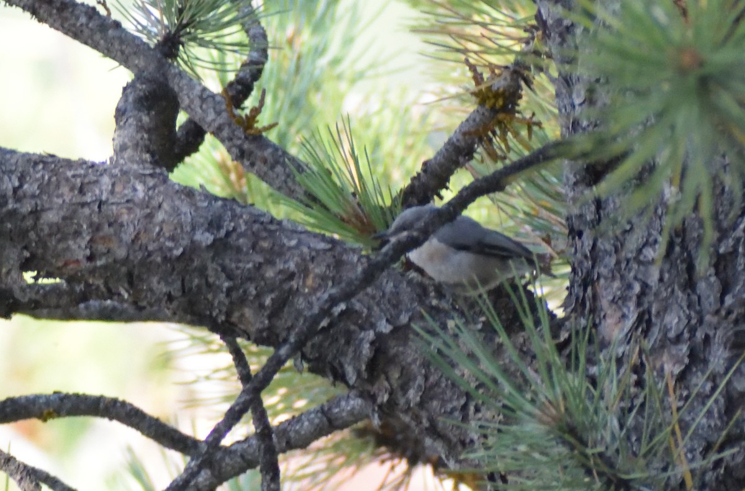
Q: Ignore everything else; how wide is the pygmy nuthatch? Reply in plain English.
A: I'd say 0.042 m.
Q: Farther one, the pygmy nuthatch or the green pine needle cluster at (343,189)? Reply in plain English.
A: The pygmy nuthatch is deeper.
